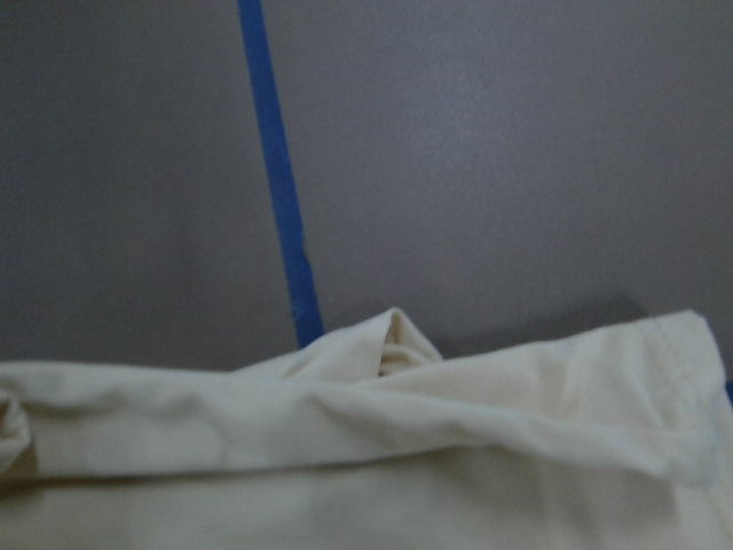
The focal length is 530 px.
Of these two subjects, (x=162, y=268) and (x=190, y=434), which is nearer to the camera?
(x=190, y=434)

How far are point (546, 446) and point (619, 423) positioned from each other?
0.025 m

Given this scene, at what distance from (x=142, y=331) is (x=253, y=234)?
53mm

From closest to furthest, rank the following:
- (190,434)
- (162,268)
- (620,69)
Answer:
(190,434) < (162,268) < (620,69)

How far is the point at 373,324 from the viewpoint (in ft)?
0.575

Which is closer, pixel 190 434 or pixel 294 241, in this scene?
pixel 190 434

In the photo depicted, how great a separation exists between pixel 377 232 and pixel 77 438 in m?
0.120

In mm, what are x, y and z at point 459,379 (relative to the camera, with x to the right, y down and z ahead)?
(30, 35, 174)

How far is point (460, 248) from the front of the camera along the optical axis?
0.661ft

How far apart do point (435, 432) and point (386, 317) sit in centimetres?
4.0

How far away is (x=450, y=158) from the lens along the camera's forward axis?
0.211 metres

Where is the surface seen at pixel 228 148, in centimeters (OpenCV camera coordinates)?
(-5.5, -5.0, 21.0)

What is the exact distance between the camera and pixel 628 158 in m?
0.212

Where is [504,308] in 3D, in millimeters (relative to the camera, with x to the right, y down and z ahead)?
(51, 13, 196)

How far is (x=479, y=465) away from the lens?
0.552ft

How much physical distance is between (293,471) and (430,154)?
12.8 cm

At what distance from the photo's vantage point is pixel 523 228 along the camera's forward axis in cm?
20.4

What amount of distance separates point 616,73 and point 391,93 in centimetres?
9.5

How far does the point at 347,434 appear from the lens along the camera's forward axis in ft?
0.535

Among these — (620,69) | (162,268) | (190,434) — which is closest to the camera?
(190,434)

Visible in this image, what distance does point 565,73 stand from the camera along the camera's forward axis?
22.1 centimetres

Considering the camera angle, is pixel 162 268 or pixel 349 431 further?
pixel 162 268

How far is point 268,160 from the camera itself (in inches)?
8.24
